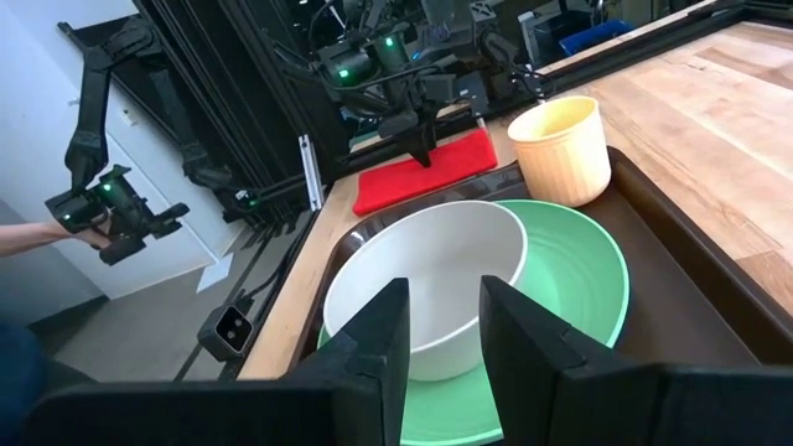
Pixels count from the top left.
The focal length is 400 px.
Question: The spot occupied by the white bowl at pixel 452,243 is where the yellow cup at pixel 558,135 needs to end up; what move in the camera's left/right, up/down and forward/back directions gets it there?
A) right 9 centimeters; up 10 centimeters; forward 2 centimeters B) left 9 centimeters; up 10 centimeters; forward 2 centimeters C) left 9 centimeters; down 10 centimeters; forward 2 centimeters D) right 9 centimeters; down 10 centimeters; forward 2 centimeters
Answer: C) left 9 centimeters; down 10 centimeters; forward 2 centimeters

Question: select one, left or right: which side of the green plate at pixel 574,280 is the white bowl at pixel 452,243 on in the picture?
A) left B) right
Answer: A) left

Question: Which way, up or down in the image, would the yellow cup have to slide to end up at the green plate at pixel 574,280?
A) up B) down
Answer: B) down

